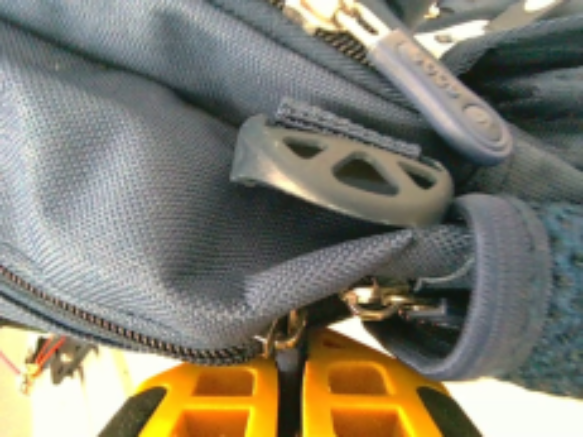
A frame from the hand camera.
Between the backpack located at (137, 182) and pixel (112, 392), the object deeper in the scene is pixel (112, 392).
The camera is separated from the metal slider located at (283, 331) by 7 centimeters.
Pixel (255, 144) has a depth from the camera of 6 centimeters.
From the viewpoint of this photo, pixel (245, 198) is 7 centimeters away.
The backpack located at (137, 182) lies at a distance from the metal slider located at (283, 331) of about 4 centimeters.
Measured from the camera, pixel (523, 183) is 7 centimeters away.
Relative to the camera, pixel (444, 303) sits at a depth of 6 centimeters.
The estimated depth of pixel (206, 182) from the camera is 6 centimeters.
